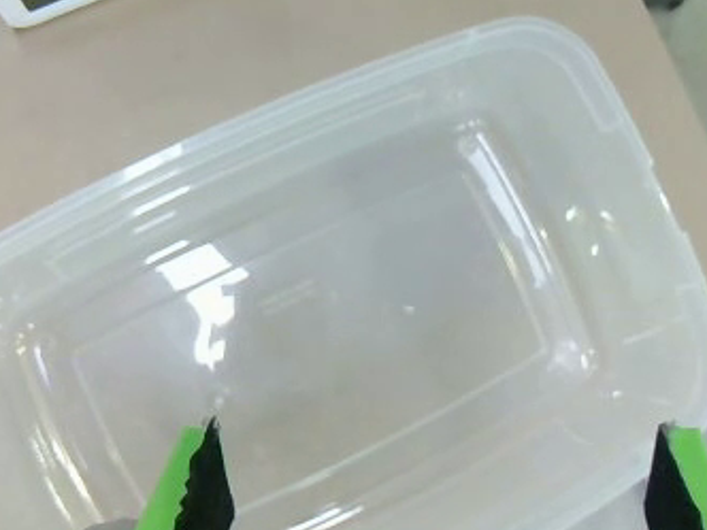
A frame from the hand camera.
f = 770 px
Prompt: What's the distance from my viewpoint to the spot at pixel column 418, row 186? Measure in cm. No need to be exact. Leave out the unit.
Response: 41

Prompt: What's the distance from my viewpoint to the spot at pixel column 294, row 367? Measure in cm. No need to be exact. Leave out the unit.
Response: 40

Prompt: What's the distance from my viewpoint to the spot at pixel column 488, row 71? Measure in cm. No need to be exact. Leave out the unit.
Response: 35

